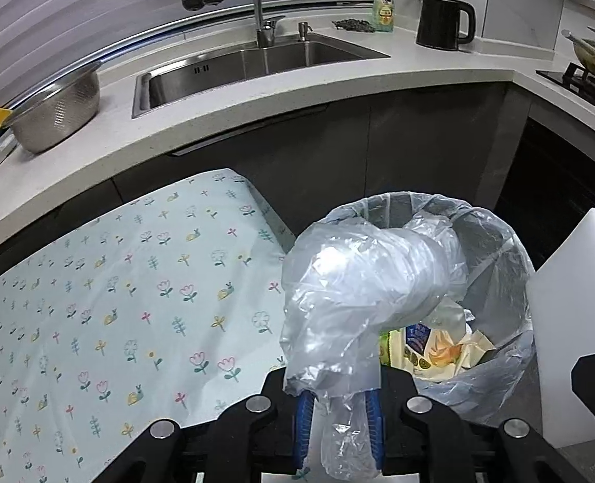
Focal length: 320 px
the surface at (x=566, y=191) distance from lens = 26.3 in
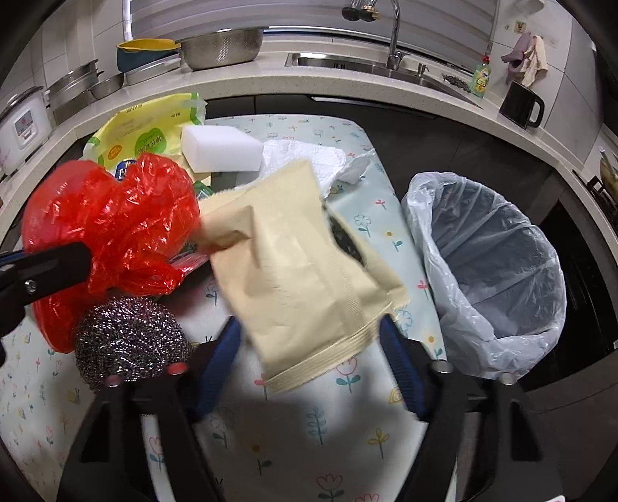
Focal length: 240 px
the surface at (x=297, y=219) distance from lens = 5.1 in
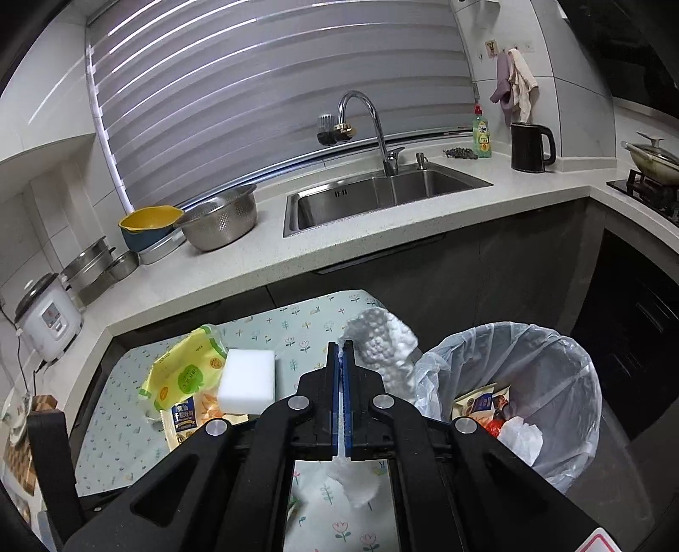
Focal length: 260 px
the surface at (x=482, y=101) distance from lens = 33.5 in
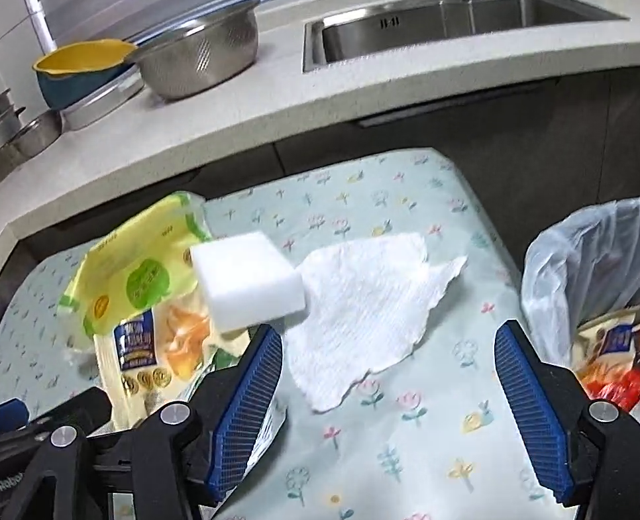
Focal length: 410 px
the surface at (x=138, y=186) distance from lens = 21.0 in
